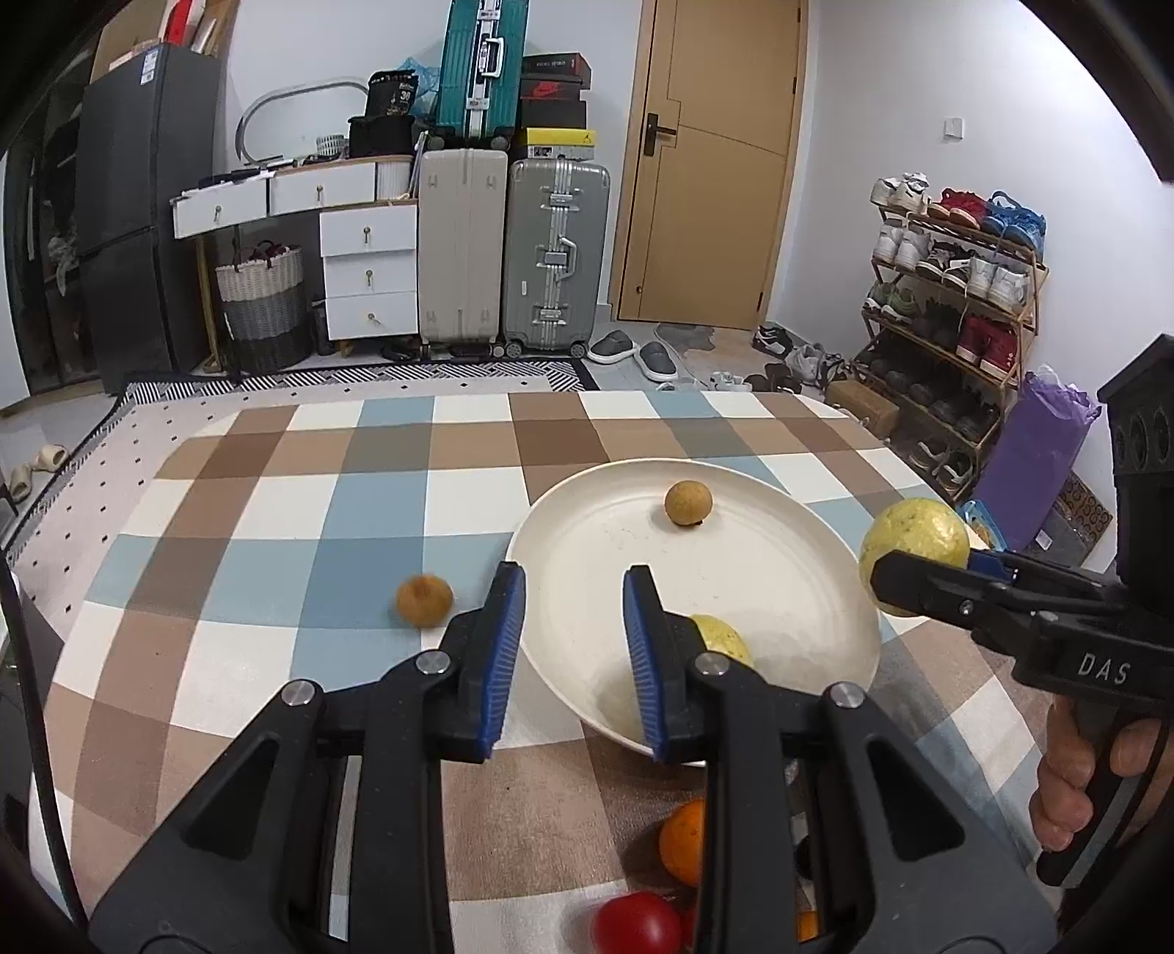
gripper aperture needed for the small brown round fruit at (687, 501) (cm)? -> 2.8 cm.
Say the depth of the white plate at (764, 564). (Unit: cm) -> 24.9 cm.
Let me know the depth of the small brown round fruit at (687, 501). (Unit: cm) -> 26.1 cm.
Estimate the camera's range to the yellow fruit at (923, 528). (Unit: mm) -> 126 mm.
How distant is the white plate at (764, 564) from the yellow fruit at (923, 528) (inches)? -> 5.1 in.
